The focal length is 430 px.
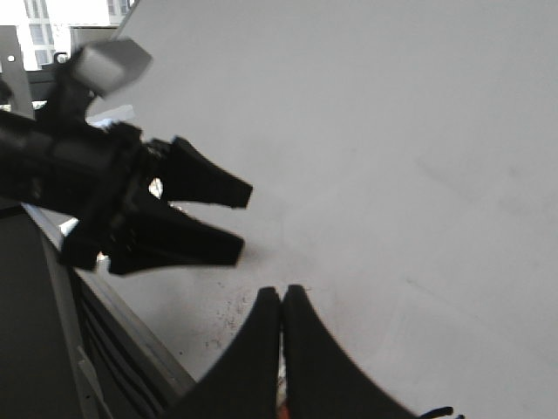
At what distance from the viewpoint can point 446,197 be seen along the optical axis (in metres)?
0.306

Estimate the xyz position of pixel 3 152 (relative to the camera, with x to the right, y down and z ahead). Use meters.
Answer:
(-0.164, -0.028, 0.254)

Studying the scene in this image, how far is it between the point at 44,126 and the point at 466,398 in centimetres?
30.0

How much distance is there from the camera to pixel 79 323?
3.194 feet

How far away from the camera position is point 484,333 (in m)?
0.258

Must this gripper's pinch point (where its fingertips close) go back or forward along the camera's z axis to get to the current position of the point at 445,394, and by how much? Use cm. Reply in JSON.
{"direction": "forward", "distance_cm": 14.1}

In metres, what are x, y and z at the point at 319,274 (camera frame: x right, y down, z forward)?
(0.030, 0.060, 0.346)

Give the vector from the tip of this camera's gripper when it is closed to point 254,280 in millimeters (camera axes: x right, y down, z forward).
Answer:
(-26, 40, 269)

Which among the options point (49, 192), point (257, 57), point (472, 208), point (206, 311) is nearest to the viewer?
point (49, 192)

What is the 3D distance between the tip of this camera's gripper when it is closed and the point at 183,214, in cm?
15.6

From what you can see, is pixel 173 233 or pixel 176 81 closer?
pixel 173 233

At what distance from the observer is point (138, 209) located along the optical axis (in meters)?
0.243

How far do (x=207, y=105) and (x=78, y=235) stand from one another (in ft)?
1.126

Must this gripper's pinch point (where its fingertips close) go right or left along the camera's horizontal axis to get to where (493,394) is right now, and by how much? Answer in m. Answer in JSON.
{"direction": "right", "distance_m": 0.118}

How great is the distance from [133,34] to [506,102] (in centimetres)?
69.4

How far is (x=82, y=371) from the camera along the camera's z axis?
3.363ft

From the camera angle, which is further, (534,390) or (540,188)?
(540,188)

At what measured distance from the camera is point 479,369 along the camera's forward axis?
0.252 metres

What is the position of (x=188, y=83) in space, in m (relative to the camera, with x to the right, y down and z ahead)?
(-0.131, -0.164, 0.600)

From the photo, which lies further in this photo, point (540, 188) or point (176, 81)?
point (176, 81)

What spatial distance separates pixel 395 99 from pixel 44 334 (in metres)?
0.961

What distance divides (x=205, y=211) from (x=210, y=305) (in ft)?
0.352

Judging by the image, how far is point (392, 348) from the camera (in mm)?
288

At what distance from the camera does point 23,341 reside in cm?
95.1

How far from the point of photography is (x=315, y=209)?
37.7 centimetres

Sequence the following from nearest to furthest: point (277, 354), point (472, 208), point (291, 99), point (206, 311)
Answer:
point (277, 354), point (472, 208), point (206, 311), point (291, 99)
